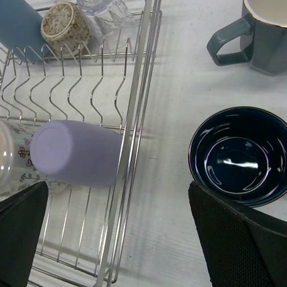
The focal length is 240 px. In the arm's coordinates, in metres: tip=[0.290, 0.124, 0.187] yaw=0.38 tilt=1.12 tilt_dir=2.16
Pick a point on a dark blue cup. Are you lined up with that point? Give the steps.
Dark blue cup: pixel (246, 156)
Where the gripper would land if lowered straight down: (173, 190)
Gap right in the picture ≈ 0.087 m
Gap up in the picture ≈ 0.036 m
Picture right, in the arm's axes = (cos(yaw), sin(yaw)) = (cos(0.38), sin(0.38)) = (0.929, 0.371)
Picture up, in the arm's axes = (-sin(yaw), cos(yaw)) = (-0.371, 0.929)
Move = gap right × picture right + gap up × picture up = 0.087 × (0.929, 0.371) + 0.036 × (-0.371, 0.929) = (0.067, 0.066) m
Goal = tip + move = (0.290, 0.124) + (0.067, 0.066) = (0.357, 0.190) m
Distance to move = √(0.067² + 0.066²) = 0.094 m
Lined up (within 0.02 m)? 0.094 ≥ 0.02, so no
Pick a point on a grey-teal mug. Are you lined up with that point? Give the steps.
Grey-teal mug: pixel (270, 30)
Where the gripper would land if lowered straight down: (173, 190)
Gap right in the picture ≈ 0.107 m
Gap up in the picture ≈ 0.126 m
Picture right, in the arm's axes = (cos(yaw), sin(yaw)) = (cos(0.38), sin(0.38)) = (0.929, 0.371)
Picture up, in the arm's axes = (-sin(yaw), cos(yaw)) = (-0.371, 0.929)
Move = gap right × picture right + gap up × picture up = 0.107 × (0.929, 0.371) + 0.126 × (-0.371, 0.929) = (0.053, 0.157) m
Goal = tip + move = (0.290, 0.124) + (0.053, 0.157) = (0.343, 0.281) m
Distance to move = √(0.053² + 0.157²) = 0.166 m
Lined up (within 0.02 m)? 0.166 ≥ 0.02, so no
